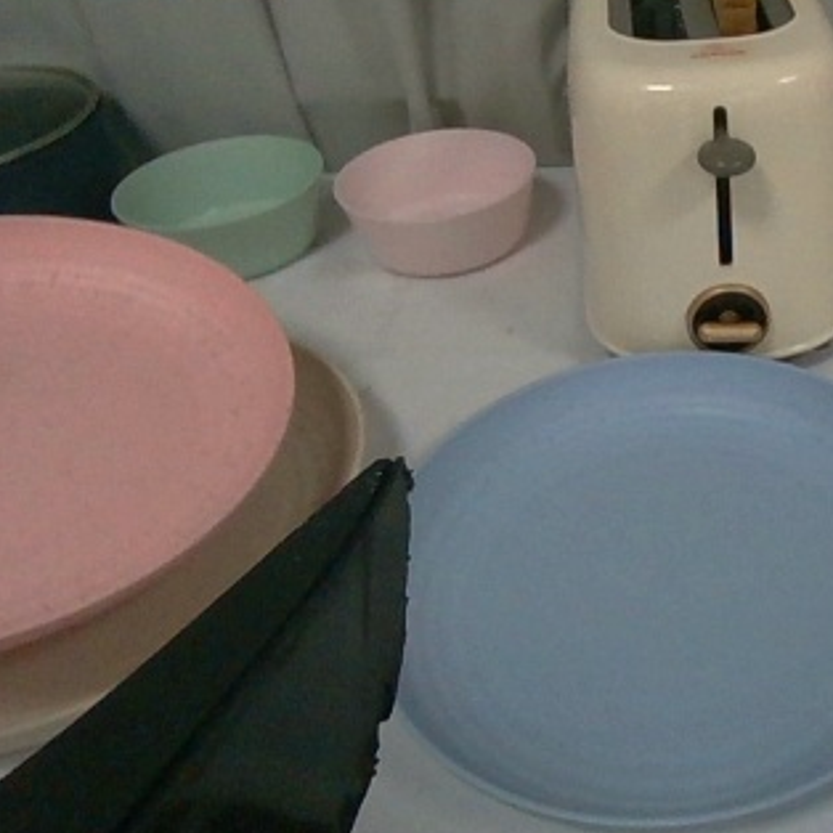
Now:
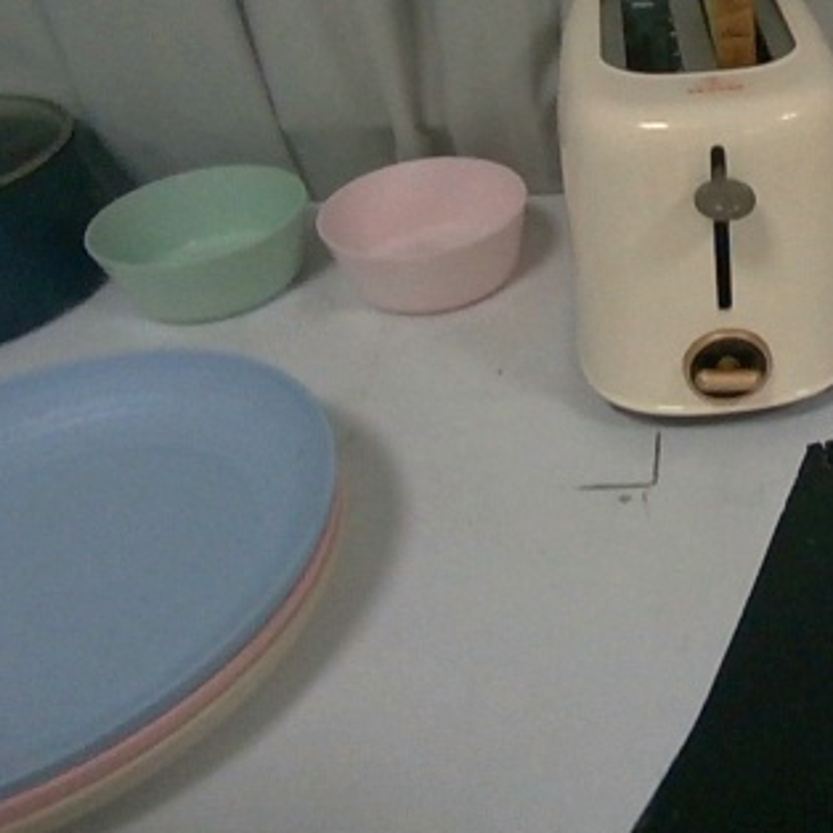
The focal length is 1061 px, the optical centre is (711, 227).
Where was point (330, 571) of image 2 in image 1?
hidden
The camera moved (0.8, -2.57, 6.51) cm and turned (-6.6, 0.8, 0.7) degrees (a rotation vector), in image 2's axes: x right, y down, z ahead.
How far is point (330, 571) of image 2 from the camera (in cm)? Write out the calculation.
Same point in image 1: hidden, so can't triangulate
Depth by eye ≈ 39.0 cm
